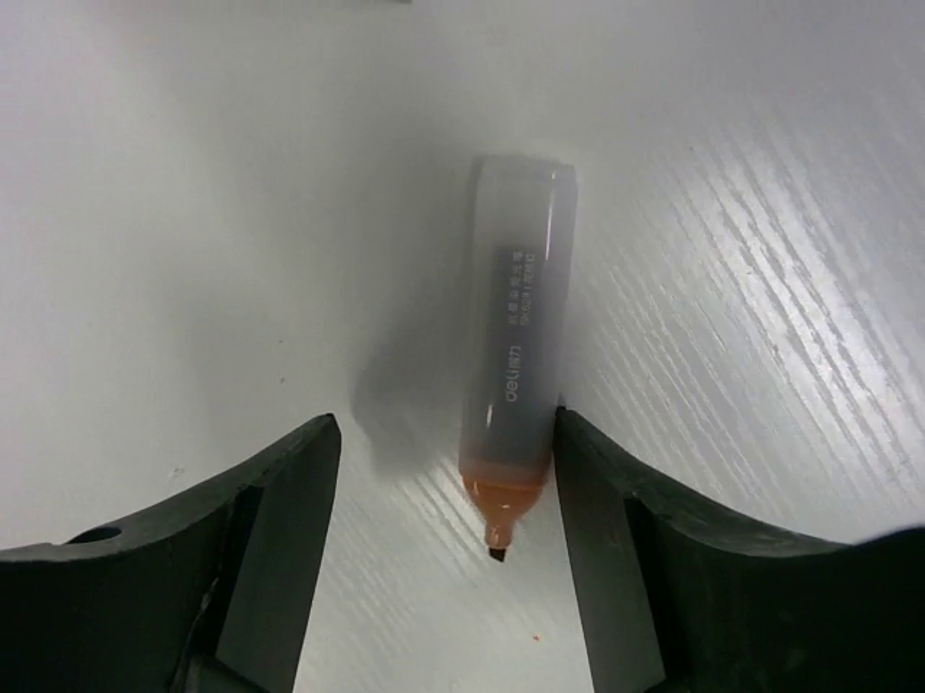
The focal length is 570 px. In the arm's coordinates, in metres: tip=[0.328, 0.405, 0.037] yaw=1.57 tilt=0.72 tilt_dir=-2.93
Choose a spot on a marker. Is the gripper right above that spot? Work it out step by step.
Marker: pixel (525, 195)
Spot straight below the gripper: (449, 419)
Gap right in the image ~ 0.021 m
Gap up in the image ~ 0.058 m
Image right, in the arm's axes = (cos(yaw), sin(yaw)) = (cos(1.57), sin(1.57)) = (0.001, 1.000)
Image up, in the arm's axes = (-sin(yaw), cos(yaw)) = (-1.000, 0.001)
Move = gap right * image right + gap up * image up = 0.021 * (0.001, 1.000) + 0.058 * (-1.000, 0.001) = (-0.058, 0.021) m
Goal = tip + move = (0.328, 0.405) + (-0.058, 0.021) = (0.270, 0.426) m
Distance to move = sqrt((-0.058)**2 + 0.021**2) = 0.062 m
Lined up (within 0.02 m)? 0.062 >= 0.02, so no
